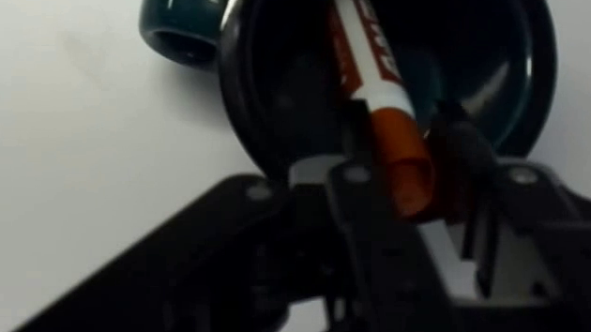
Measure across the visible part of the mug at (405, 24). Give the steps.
Real size ≈ 14.1 cm
Edges: (153, 49), (547, 11)
Apparent size = √((547 − 153)² + (49 − 11)²) = 396 px
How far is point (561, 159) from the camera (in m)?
0.295
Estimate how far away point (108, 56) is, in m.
0.293
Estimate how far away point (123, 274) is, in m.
0.099
